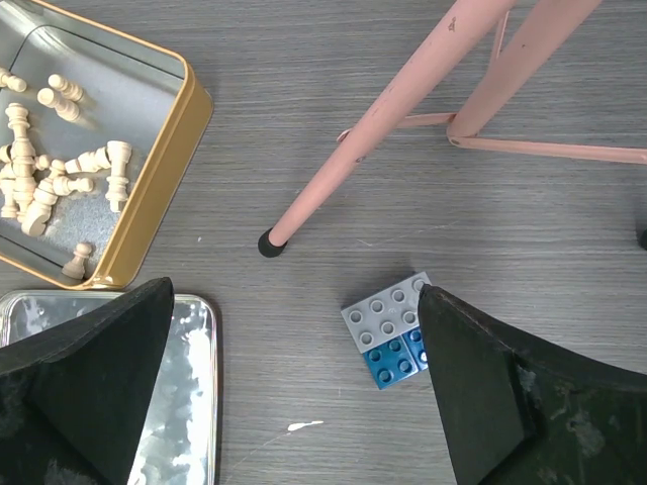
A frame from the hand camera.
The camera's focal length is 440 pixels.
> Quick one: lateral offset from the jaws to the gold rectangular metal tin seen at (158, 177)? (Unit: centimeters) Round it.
left 10
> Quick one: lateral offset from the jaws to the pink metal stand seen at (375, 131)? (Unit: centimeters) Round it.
right 3
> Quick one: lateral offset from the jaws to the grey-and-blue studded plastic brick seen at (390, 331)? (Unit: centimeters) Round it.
right 6
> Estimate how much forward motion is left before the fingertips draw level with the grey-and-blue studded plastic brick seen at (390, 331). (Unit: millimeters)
59
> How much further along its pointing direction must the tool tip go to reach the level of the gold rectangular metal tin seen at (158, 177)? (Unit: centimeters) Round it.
16
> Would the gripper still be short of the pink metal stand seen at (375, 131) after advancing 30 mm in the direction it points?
yep
